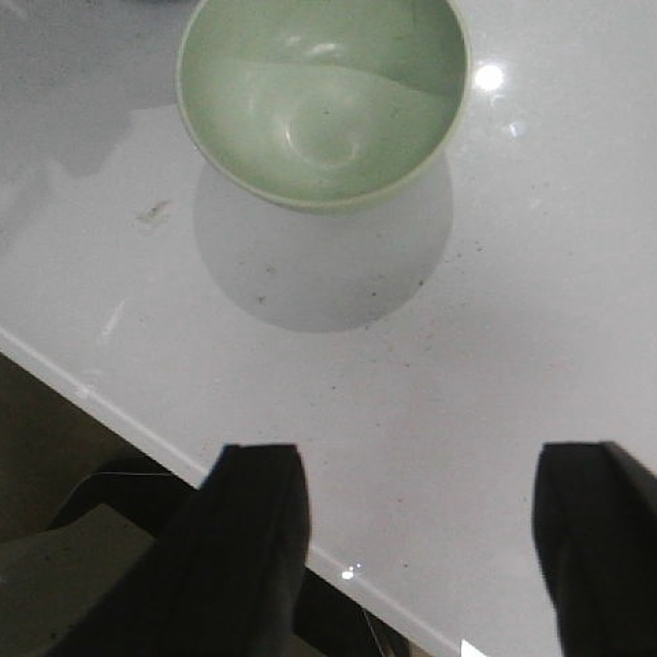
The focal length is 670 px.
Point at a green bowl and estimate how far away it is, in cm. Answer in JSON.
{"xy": [322, 103], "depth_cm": 35.4}
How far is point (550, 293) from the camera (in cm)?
34.5
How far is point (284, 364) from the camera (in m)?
0.339
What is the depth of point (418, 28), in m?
0.331
